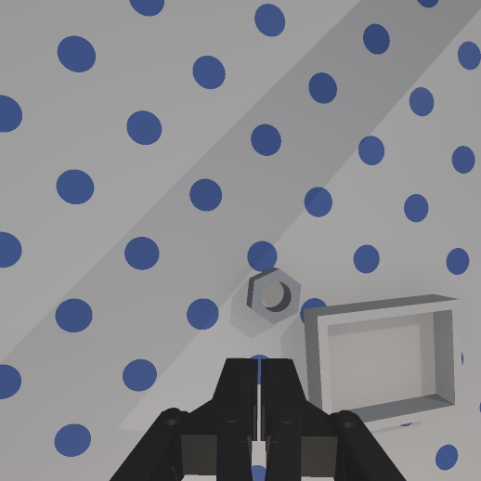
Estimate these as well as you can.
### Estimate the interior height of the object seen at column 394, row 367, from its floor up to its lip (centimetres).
1.5

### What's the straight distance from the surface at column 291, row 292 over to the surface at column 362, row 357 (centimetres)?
6.3

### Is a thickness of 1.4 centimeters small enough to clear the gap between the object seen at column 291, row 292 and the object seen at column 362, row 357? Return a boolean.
false

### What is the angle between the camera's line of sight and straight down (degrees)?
10

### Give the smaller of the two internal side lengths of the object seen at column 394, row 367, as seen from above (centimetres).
5.6

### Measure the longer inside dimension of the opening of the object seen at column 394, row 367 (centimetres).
7.6

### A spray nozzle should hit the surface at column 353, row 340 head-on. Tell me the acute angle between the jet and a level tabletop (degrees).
90

